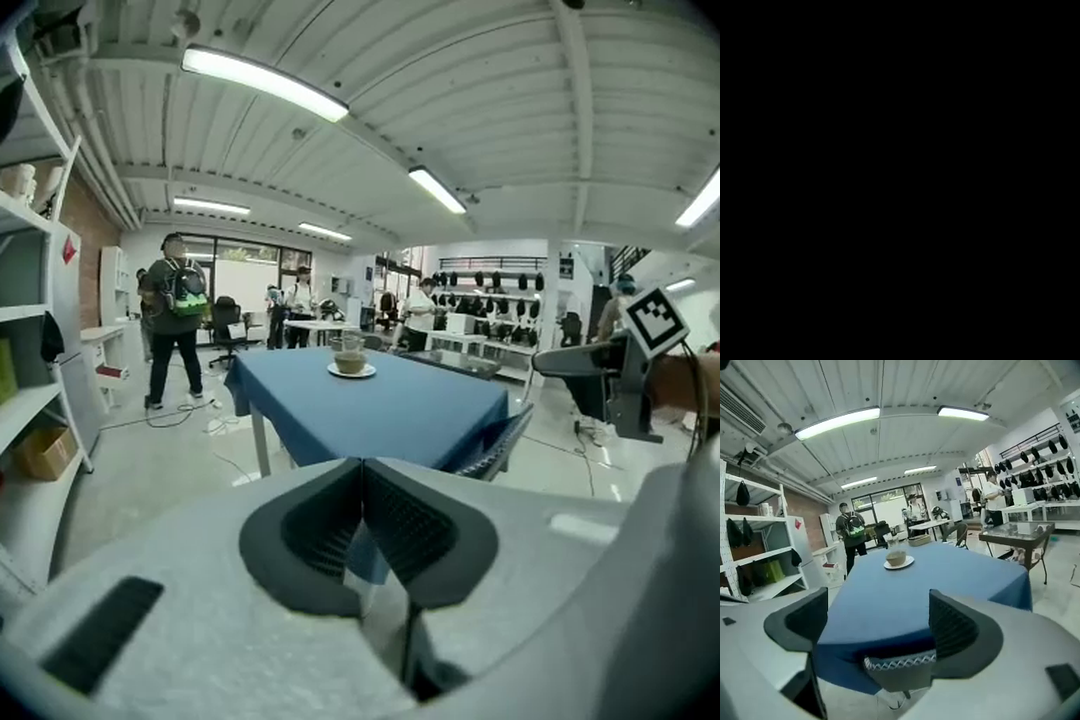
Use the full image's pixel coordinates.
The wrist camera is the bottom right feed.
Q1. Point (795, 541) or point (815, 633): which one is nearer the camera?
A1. Point (815, 633)

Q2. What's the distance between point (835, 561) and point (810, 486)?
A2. 2.26 metres

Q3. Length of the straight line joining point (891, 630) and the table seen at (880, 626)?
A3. 0.03 metres

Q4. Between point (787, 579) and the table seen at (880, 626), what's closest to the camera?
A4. The table seen at (880, 626)

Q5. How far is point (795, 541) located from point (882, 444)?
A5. 2.82 metres

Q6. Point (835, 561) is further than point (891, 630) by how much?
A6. 2.89 metres

